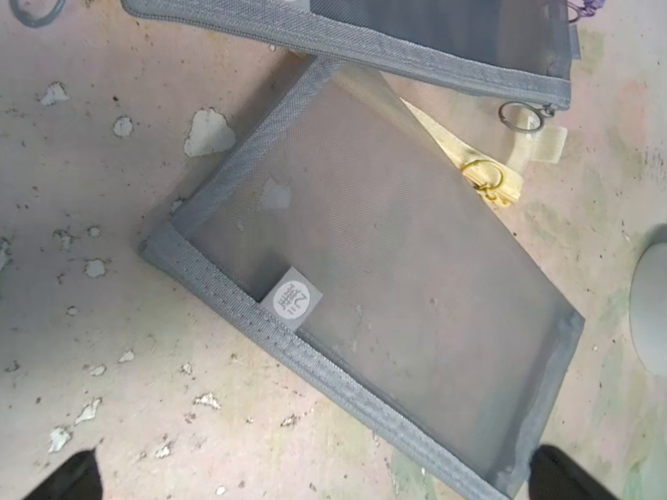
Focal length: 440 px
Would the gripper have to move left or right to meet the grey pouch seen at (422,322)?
right

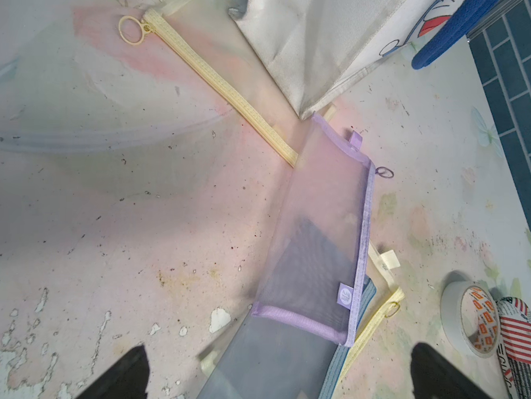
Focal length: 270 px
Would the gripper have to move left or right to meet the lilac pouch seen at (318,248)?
right

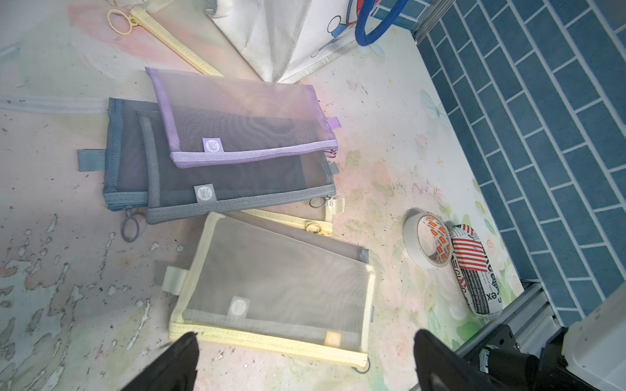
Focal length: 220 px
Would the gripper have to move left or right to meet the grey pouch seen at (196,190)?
left

